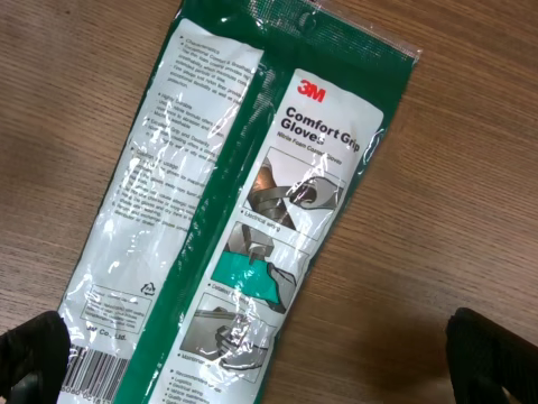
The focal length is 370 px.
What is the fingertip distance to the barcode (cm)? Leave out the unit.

16.5

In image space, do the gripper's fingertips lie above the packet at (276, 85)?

no

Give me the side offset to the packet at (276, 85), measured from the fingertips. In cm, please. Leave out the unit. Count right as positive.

1.0

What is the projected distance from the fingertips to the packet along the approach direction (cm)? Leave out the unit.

14.4

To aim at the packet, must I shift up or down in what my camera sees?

up

